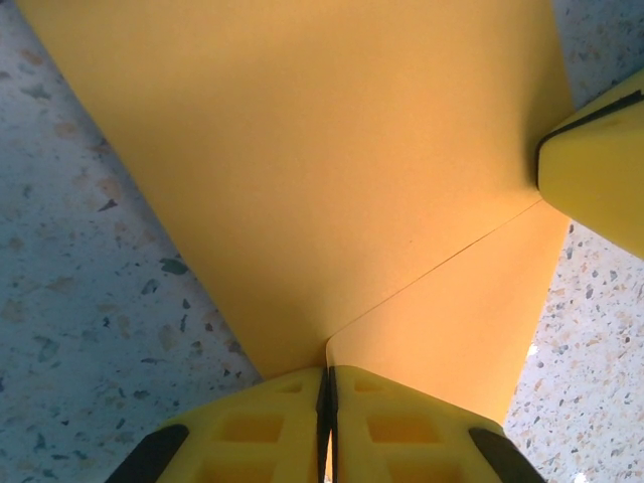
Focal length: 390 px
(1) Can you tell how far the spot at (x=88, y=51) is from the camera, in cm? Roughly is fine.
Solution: 6 centimetres.
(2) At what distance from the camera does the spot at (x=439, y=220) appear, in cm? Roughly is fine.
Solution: Maybe 9 centimetres.
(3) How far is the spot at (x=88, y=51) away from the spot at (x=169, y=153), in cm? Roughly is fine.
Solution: Roughly 2 centimetres.
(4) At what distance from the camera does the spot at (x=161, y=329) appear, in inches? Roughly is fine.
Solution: I'd say 3 inches.
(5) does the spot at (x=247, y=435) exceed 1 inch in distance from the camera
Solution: yes
